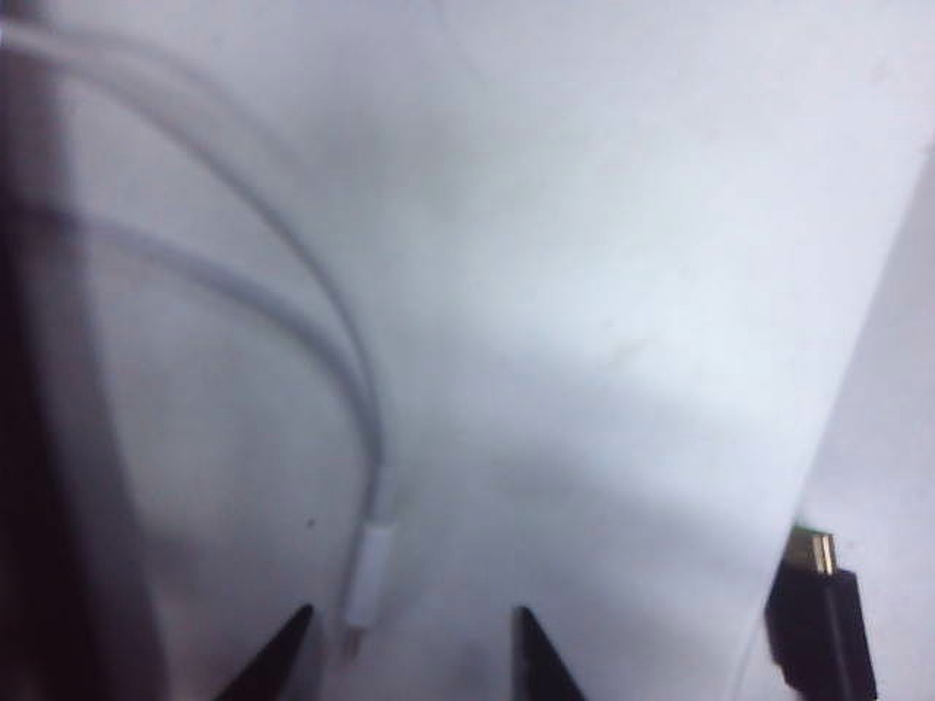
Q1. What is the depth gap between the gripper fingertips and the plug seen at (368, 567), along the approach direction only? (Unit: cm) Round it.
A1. 3 cm.

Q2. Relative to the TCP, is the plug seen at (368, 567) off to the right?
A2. Nope.

